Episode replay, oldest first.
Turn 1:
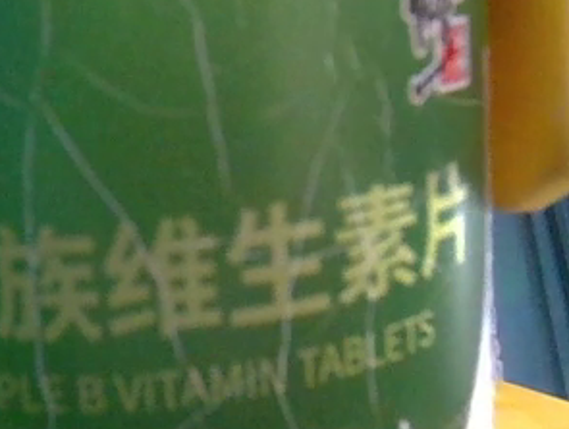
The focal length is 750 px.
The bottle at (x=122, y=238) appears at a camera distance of 4.2 cm.
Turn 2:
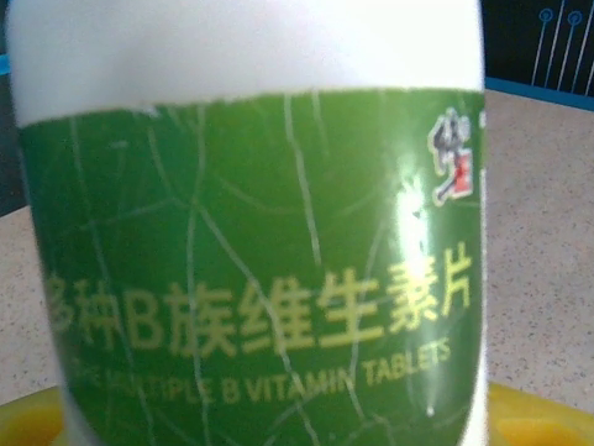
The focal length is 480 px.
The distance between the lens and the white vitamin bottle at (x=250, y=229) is 4.7 cm.
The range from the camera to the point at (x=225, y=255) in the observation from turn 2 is 4.7 cm.
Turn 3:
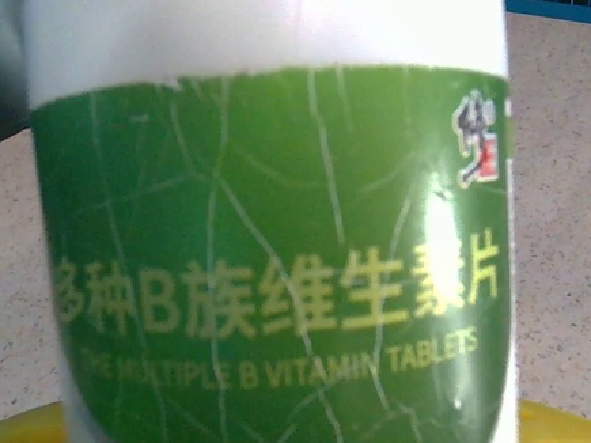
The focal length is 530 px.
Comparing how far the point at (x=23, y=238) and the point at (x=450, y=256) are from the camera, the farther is the point at (x=23, y=238).
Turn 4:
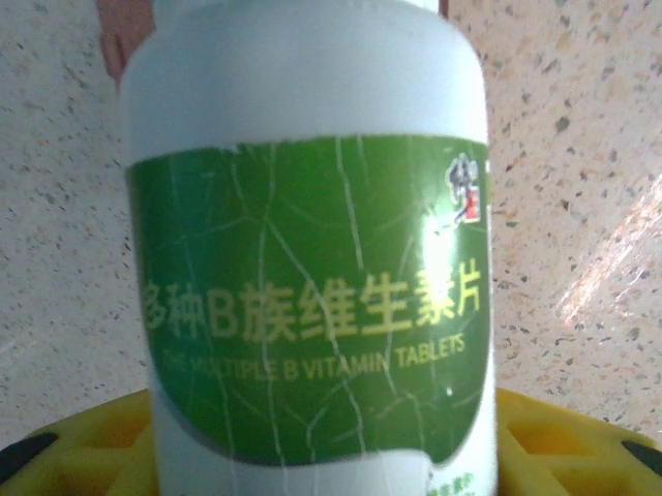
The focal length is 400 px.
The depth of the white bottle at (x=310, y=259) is 4.3 cm.
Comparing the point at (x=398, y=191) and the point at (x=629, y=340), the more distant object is the point at (x=629, y=340).
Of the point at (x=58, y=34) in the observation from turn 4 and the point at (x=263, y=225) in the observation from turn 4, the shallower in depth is the point at (x=263, y=225) in the observation from turn 4.
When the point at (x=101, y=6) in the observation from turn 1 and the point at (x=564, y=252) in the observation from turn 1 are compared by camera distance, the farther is the point at (x=564, y=252) in the observation from turn 1.
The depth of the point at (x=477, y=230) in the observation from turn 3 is 5.2 cm.
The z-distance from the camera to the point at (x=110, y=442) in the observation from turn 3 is 5.1 cm.
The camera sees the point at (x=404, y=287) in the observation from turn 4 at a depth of 4.6 cm.
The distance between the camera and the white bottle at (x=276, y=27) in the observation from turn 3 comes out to 4.6 cm.
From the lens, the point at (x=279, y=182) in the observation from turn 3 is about 4.6 cm away.
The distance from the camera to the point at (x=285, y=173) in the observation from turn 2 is 4.6 cm.
